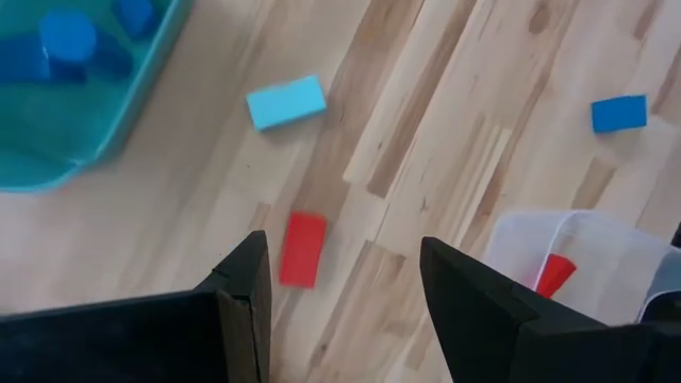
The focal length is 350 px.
I'm curious how long the light teal block at (x=282, y=102) is. Answer in a sentence.
=> End to end, the light teal block at (x=282, y=102) spans about 6.3 cm.
I'm curious how long the small red rectangular block at (x=303, y=240) is. Answer in a sentence.
=> End to end, the small red rectangular block at (x=303, y=240) spans about 6.3 cm.
Width of the small red rectangular block at (x=303, y=240) please. Answer in a sentence.
=> The physical width of the small red rectangular block at (x=303, y=240) comes out to 3.2 cm.
Determine the physical width of the light teal block at (x=282, y=102). Answer in a sentence.
=> Measured across, the light teal block at (x=282, y=102) comes to 3.0 cm.
